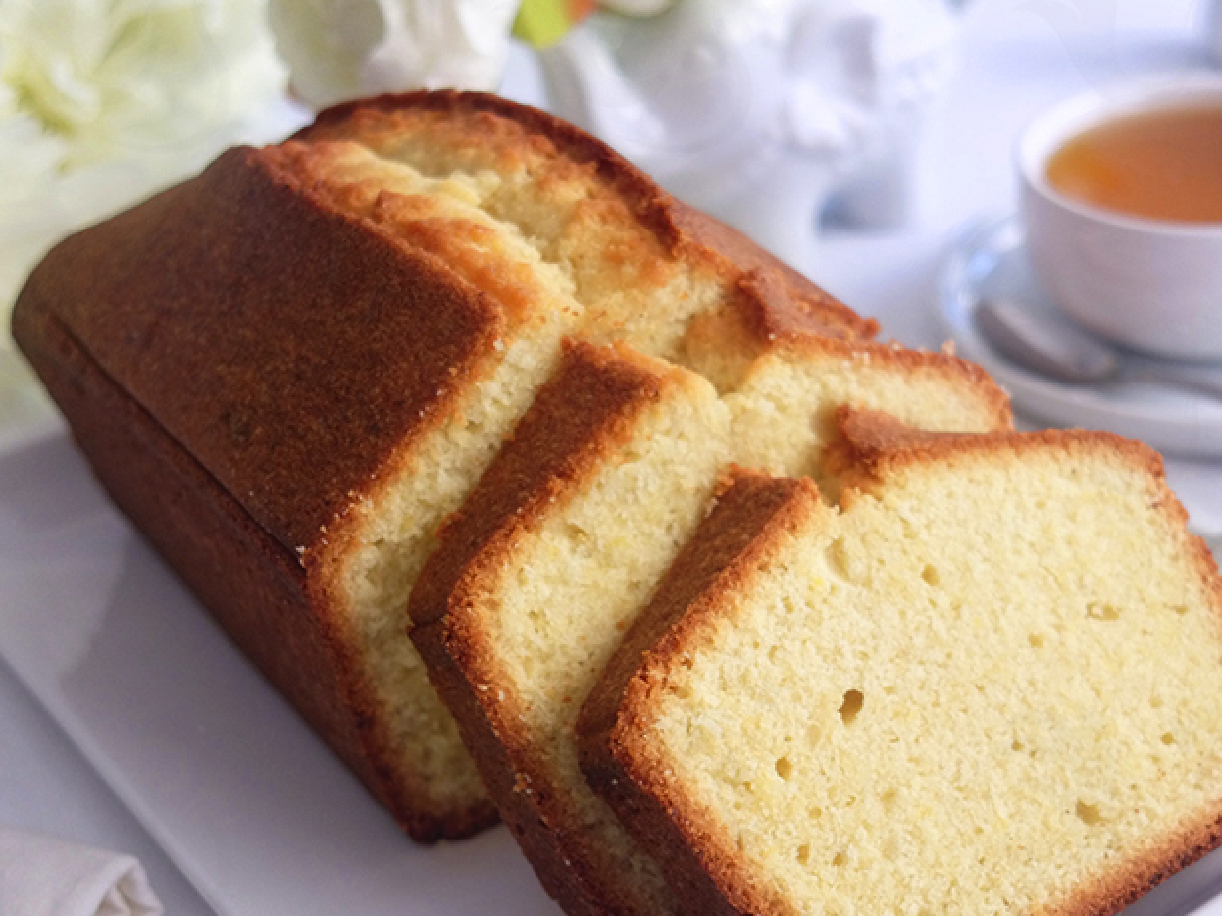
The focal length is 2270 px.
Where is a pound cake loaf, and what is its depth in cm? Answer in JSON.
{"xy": [368, 376], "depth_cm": 40.2}
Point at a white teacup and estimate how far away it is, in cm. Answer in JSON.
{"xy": [1219, 255], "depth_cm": 50.1}
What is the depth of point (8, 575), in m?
0.489
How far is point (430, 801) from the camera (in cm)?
41.9
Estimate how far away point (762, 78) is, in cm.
53.0
